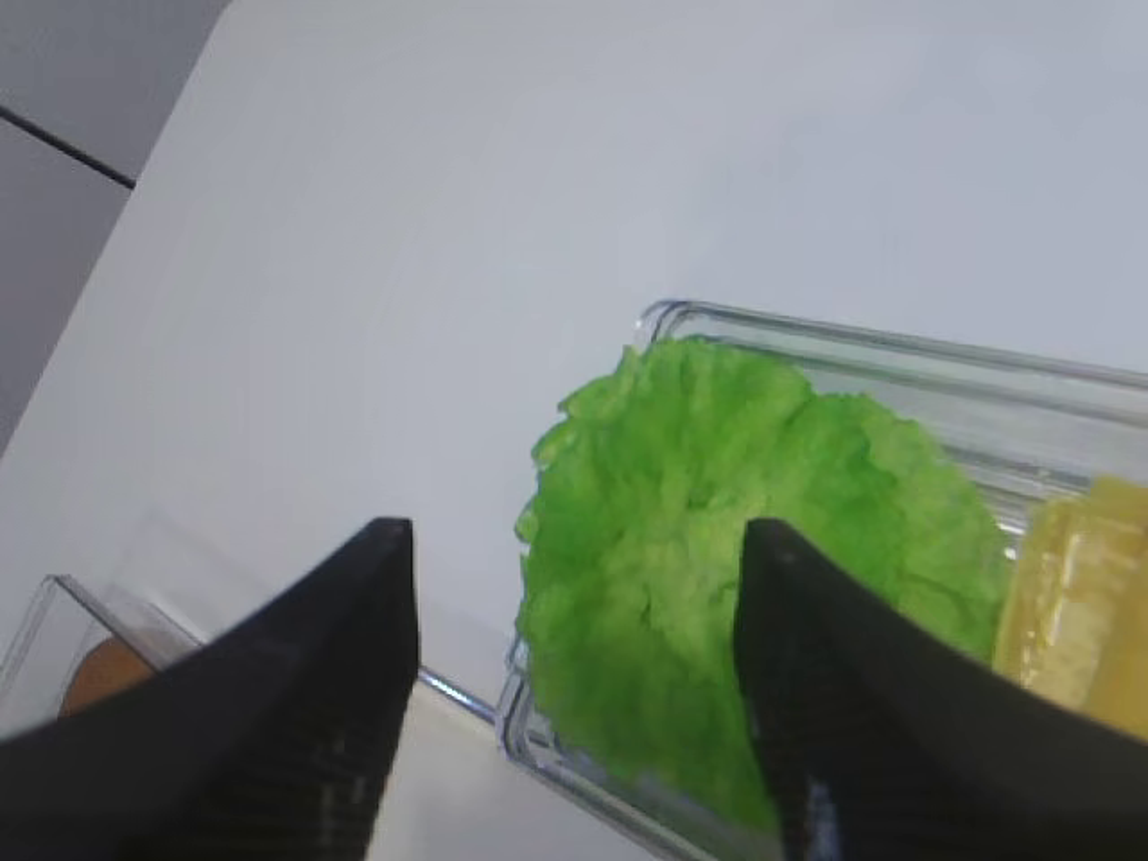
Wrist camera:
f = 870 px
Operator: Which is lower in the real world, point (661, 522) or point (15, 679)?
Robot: point (15, 679)
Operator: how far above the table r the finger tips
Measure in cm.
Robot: 17.0
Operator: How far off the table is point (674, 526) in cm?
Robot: 5.9
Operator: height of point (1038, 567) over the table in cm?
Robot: 3.6
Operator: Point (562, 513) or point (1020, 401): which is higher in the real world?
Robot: point (562, 513)
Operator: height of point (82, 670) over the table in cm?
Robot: 2.8
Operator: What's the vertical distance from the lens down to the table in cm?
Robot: 27.3
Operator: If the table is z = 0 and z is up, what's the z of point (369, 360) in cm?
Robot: 0.0
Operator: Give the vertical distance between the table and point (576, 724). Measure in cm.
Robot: 6.4
